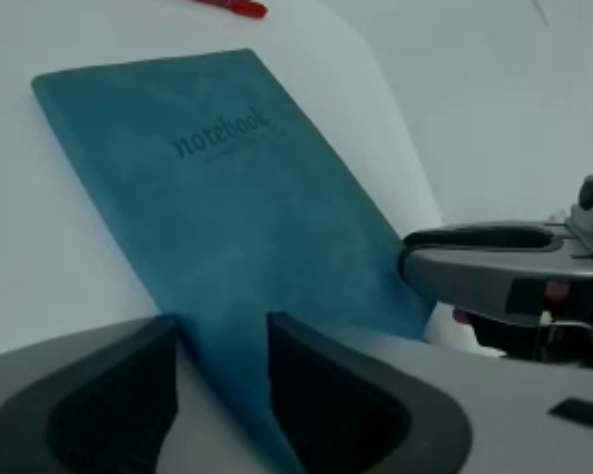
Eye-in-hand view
Quick one: depth of the spot at (244,209)? Answer: Looks like 0.136 m.
Quick one: depth of the spot at (218,143)? Answer: Looks like 0.136 m.
Quick one: depth of the spot at (317,292)? Answer: Looks like 0.149 m.
Quick one: depth of the spot at (7,64)? Answer: Looks like 0.093 m.
Quick one: depth of the spot at (172,271)? Answer: Looks like 0.114 m.
